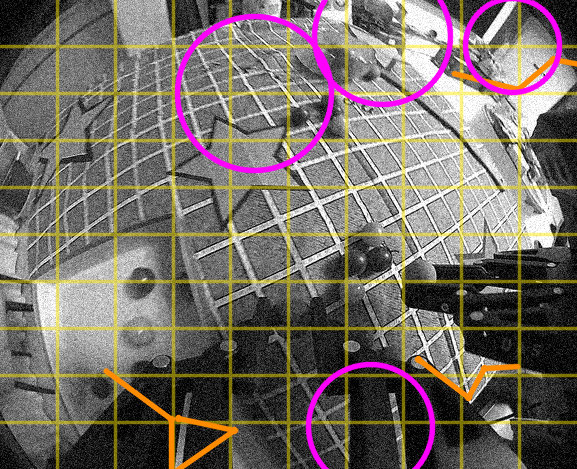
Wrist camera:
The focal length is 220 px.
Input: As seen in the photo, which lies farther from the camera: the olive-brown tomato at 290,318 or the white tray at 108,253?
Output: white tray
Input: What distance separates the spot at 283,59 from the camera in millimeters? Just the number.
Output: 253
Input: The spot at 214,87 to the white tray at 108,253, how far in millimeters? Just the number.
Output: 235
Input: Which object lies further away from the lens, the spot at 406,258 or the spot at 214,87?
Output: spot at 214,87
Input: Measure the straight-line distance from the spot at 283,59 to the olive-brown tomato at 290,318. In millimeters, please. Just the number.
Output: 354
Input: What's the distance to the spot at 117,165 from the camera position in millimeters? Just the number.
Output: 186
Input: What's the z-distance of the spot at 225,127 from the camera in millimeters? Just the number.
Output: 209
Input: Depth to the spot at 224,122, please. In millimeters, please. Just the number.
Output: 211
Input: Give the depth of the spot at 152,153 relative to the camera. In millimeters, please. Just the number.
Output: 193
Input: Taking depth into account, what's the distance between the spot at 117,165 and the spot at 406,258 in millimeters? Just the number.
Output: 327
